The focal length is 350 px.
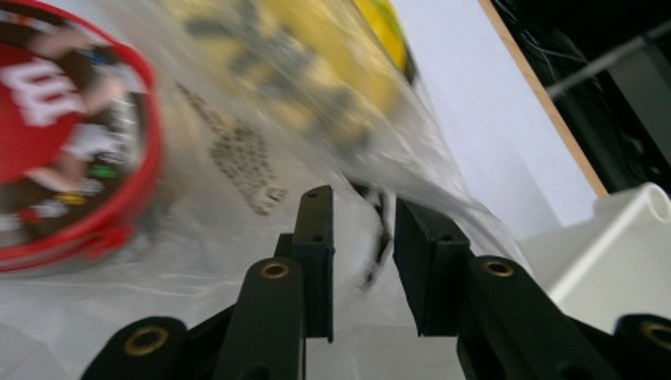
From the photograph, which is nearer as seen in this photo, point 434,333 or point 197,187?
point 434,333

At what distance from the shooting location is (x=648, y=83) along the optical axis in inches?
49.59

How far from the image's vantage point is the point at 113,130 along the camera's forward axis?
0.265 feet

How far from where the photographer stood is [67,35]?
83mm

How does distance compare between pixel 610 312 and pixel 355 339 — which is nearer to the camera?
pixel 355 339

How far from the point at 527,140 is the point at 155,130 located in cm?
27.5

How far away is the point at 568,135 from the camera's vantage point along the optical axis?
1.009 ft

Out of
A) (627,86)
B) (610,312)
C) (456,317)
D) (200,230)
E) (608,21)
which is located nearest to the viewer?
(456,317)

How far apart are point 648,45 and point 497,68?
138.4cm

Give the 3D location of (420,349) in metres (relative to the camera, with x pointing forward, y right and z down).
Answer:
(0.181, 0.045, 0.084)

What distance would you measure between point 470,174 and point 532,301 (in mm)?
189

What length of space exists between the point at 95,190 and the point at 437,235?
7.8 cm

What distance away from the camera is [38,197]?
0.072m

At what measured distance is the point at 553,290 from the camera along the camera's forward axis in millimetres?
97

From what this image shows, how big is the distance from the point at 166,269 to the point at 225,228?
0.029m

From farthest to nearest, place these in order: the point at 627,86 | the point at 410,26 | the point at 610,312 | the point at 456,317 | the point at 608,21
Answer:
the point at 608,21 > the point at 627,86 > the point at 410,26 > the point at 610,312 > the point at 456,317

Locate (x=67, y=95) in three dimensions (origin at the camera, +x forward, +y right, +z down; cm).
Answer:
(7.8, -6.1, -2.2)

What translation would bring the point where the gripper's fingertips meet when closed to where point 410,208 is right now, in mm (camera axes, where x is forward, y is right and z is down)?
(-21, 11, -2)

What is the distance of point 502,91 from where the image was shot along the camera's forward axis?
279 mm

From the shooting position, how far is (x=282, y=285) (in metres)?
0.064

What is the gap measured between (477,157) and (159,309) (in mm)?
214

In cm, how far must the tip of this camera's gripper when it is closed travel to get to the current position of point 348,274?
6.7

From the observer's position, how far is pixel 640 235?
180 mm

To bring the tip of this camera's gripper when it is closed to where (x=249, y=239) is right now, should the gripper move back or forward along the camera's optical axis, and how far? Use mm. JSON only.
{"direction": "forward", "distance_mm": 41}

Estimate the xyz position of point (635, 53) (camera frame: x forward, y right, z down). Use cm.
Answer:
(122.8, 107.9, -49.1)

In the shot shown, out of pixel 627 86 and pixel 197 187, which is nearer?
pixel 197 187

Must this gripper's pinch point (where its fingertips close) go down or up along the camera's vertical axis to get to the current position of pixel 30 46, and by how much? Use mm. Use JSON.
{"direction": "up", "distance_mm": 39}
